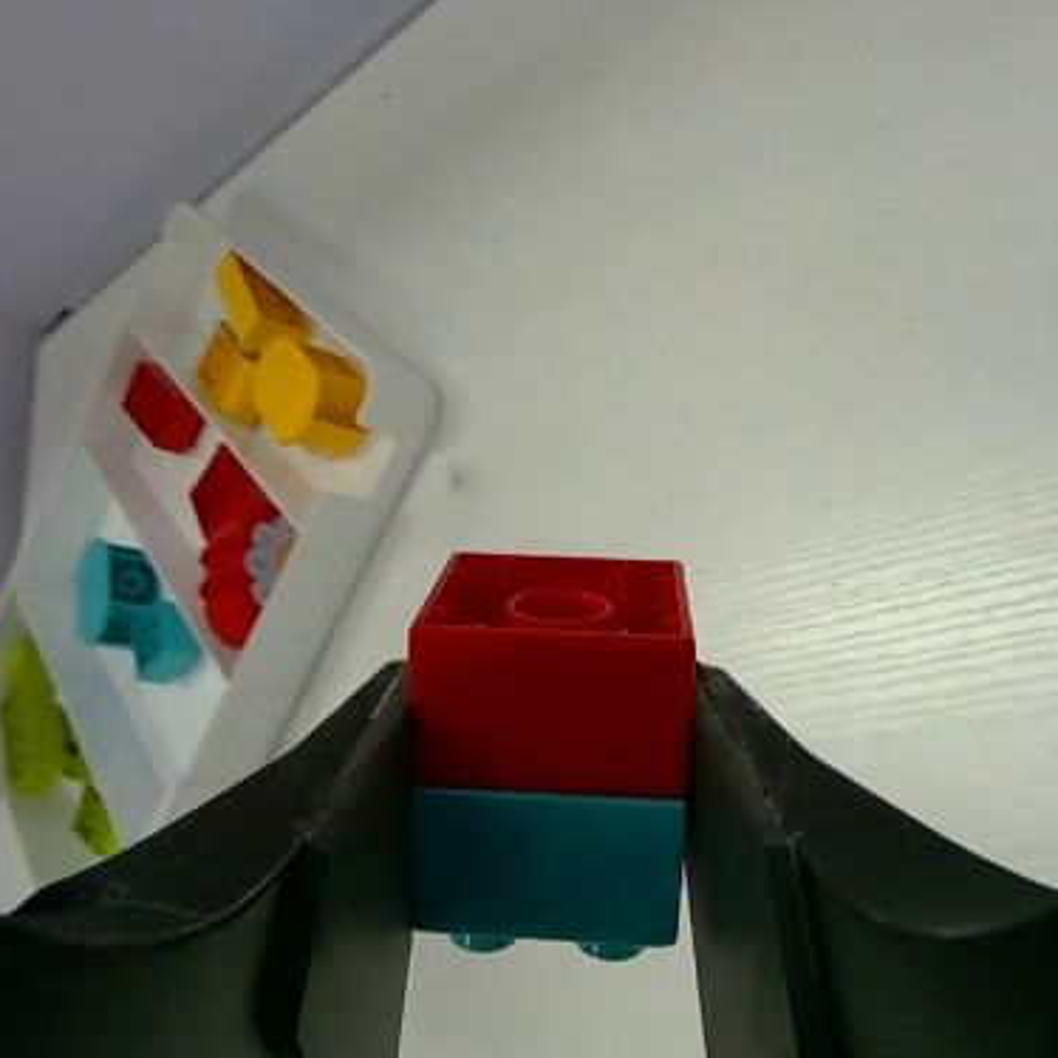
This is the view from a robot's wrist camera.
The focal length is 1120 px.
<question>Is the red lego seen at (550, 663) more than 20 mm in width?</question>
<answer>yes</answer>
<question>In the displayed image, does the red lego seen at (550, 663) lie down or up relative to the teal brick seen at (513, 864)?</question>
<answer>up</answer>
